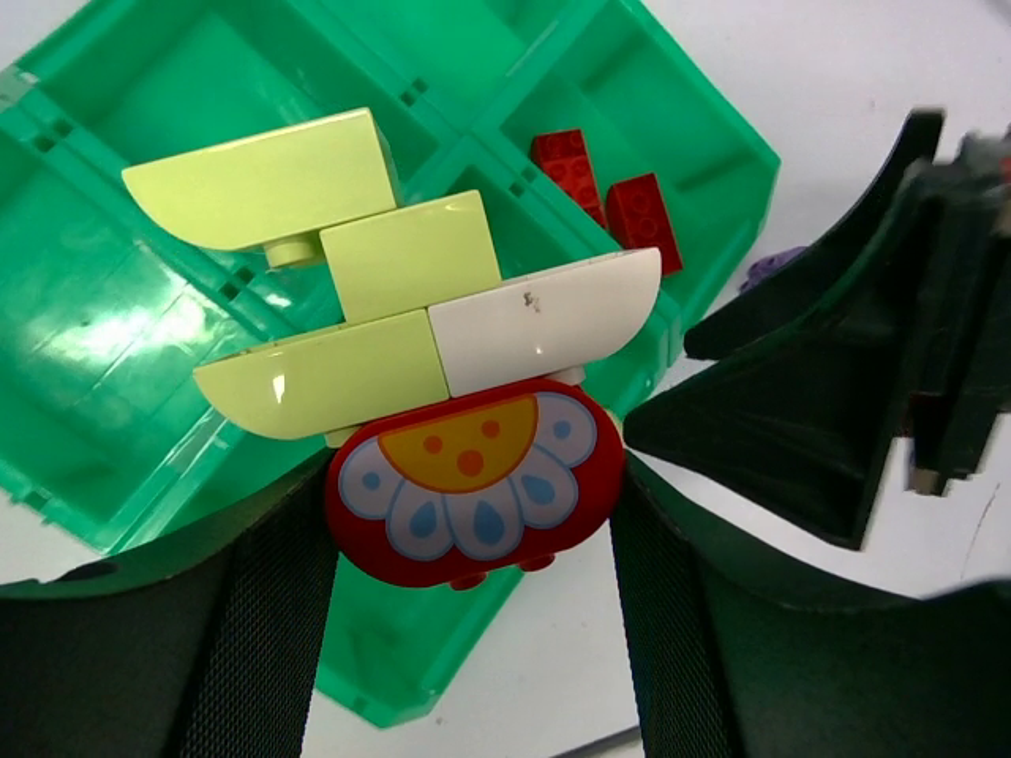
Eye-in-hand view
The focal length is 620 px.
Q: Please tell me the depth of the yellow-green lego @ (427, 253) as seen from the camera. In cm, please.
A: about 11.8 cm
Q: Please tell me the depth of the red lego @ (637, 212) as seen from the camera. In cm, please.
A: about 38.1 cm
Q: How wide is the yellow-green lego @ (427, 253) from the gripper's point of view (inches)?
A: about 0.7 in
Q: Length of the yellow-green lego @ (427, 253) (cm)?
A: about 3.1 cm
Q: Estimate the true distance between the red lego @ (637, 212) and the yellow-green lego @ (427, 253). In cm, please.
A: about 29.2 cm
